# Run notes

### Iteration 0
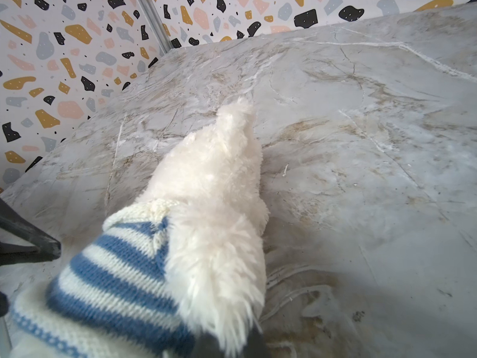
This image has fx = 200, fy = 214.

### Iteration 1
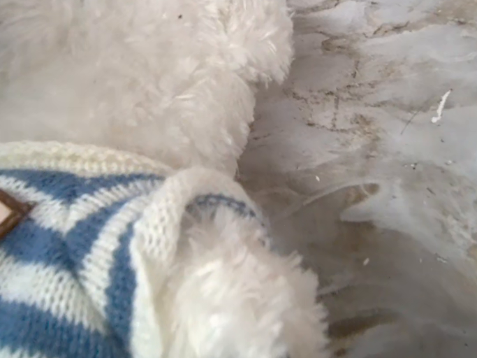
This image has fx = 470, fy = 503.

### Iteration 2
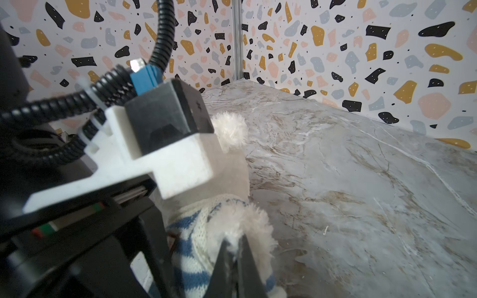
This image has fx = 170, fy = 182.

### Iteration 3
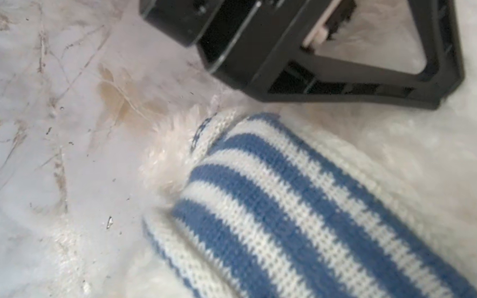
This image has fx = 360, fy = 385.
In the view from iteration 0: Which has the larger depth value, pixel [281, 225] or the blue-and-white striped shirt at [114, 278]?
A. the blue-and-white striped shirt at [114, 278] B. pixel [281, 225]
B

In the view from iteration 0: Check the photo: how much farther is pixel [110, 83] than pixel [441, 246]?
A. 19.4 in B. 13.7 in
A

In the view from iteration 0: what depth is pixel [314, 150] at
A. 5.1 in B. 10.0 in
B

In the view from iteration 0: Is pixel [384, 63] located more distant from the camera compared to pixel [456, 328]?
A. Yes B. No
A

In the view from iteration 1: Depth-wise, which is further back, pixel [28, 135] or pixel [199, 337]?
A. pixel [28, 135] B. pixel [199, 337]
A

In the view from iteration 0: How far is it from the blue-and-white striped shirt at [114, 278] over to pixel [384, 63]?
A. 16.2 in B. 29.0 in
A

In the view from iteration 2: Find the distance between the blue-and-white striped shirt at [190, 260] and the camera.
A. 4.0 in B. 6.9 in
A

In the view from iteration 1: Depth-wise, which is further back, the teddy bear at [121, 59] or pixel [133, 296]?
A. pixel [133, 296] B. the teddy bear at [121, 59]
B

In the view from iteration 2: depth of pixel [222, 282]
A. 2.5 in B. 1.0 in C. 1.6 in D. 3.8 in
A

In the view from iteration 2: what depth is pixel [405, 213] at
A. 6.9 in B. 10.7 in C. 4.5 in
B

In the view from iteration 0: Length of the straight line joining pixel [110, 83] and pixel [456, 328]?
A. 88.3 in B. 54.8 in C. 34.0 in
C

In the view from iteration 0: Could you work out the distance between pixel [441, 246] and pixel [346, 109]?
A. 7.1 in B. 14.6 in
A

